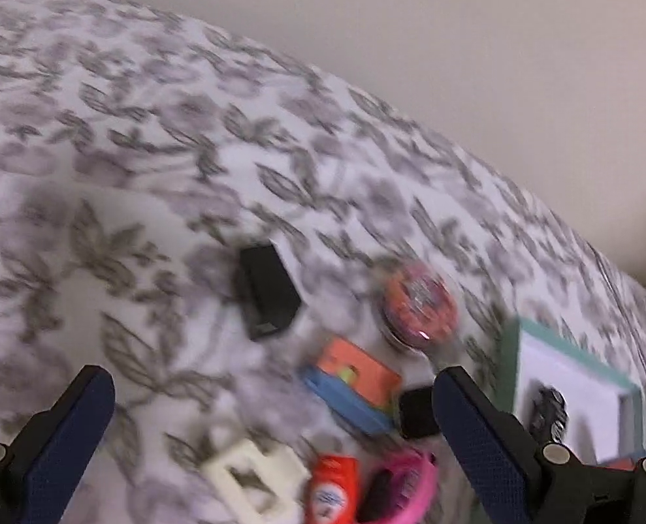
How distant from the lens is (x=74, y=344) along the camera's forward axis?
21.4cm

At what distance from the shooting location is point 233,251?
0.293 meters

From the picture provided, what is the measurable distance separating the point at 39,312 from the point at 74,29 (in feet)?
1.329

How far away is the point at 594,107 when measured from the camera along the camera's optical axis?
0.405 meters

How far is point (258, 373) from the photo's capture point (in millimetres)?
251

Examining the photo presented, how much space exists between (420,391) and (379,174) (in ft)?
0.751

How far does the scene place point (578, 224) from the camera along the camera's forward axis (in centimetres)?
51.7

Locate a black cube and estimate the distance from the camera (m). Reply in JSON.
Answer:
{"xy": [268, 291], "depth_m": 0.241}

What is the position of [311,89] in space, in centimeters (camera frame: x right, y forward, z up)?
(-1.0, 44.8, 20.5)

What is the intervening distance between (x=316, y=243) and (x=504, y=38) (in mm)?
348

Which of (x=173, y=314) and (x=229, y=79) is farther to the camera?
(x=229, y=79)

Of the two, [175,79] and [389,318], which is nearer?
[389,318]

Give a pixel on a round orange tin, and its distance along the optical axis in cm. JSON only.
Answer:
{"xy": [418, 306], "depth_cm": 29.3}

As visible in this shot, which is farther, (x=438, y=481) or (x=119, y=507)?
(x=438, y=481)

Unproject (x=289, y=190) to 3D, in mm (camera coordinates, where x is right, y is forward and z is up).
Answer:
(-28, 346, 63)

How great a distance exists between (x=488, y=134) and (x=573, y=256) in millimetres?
197

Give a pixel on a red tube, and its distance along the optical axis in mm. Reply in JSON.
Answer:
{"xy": [330, 490], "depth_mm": 209}

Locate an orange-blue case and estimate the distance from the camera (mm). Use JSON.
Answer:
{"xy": [353, 384], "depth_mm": 250}

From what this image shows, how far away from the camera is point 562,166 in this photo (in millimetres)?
473

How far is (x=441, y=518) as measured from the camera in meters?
0.237

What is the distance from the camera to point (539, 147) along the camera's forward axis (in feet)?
1.534

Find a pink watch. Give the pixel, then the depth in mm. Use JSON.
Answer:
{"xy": [398, 489], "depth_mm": 213}
